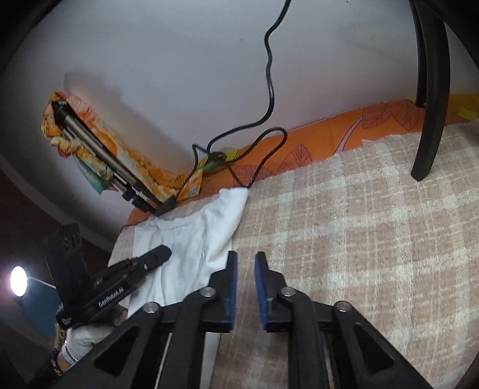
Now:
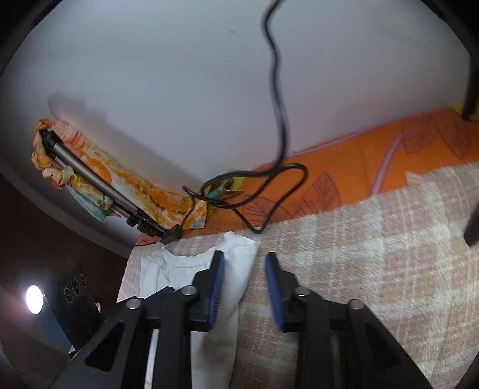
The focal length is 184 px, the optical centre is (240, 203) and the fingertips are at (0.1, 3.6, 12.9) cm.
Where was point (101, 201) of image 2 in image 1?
[103, 171]
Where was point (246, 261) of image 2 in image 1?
[238, 205]
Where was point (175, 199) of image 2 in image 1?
[170, 177]
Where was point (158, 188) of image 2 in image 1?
[156, 166]
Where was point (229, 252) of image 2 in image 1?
[224, 201]
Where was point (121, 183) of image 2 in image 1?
[124, 156]
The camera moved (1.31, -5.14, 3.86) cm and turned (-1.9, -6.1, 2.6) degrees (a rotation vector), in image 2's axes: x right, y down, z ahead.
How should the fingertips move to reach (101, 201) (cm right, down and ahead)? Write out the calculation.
In image 1: (103, 171)
Lens distortion: noticeable, but triangulation still works here
Corrected for the turn = (103, 171) rotated by (1.9, 6.1, -2.6) degrees = (129, 173)
Disparity in x = 129 − 101 = 28 px
Pixels from centre = 129 − 240 = -111 px
Depth = (focal length × move right − pixels from centre × move ahead) ÷ disparity = (184 × 1.31 − (-111) × 3.86) ÷ 28 = (241.04 − (-428.46)) ÷ 28 = 669.5 ÷ 28 = 23.9 cm
Right of the camera ≈ -23.0 cm
Down from the camera ≈ -0.3 cm
Offset = (right, down, depth) − fingertips = (-23.0, -0.3, 23.9) − (0.1, 3.6, 12.9) = (-23.1, -3.9, 11.0) cm
Between the fingers? no
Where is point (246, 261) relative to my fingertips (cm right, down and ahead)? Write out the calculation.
In image 1: (238, 205)
Lens distortion: small
Corrected for the turn = (238, 205) rotated by (1.9, 6.1, -2.6) degrees = (258, 199)
Disparity in y = 199 − 261 = -62 px
Pixels from centre = 199 − 203 = -4 px
Depth = (focal length × move down − pixels from centre × move ahead) ÷ disparity = (184 × (-5.14) − (-4) × 3.86) ÷ (-62) = (-945.76 − (-15.44)) ÷ (-62) = -930.32 ÷ (-62) = 15.0 cm
Right of the camera ≈ 0.5 cm
Down from the camera ≈ 4.9 cm
Offset = (right, down, depth) − fingertips = (0.5, 4.9, 15.0) − (0.1, 3.6, 12.9) = (0.4, 1.3, 2.1) cm
Between the fingers? no
